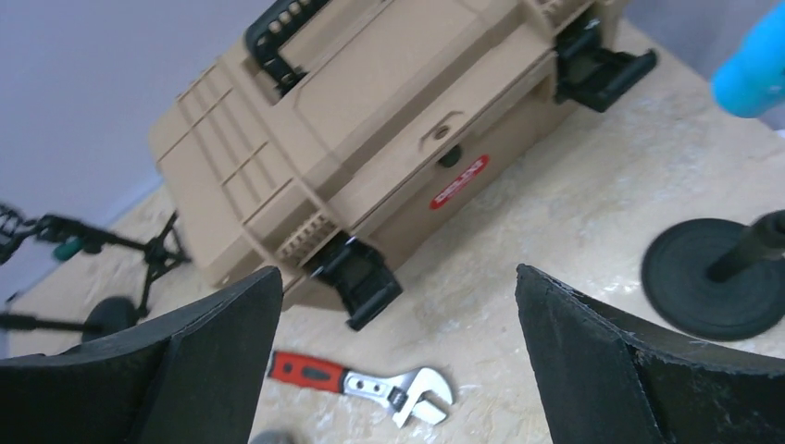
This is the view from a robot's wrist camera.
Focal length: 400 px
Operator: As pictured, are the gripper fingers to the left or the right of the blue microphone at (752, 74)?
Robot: Left.
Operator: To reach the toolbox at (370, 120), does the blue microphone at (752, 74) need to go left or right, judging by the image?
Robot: Left.
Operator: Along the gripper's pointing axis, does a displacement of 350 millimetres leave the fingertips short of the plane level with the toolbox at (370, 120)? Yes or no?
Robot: No.
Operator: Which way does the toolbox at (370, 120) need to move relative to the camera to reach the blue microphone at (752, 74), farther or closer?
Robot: Closer.
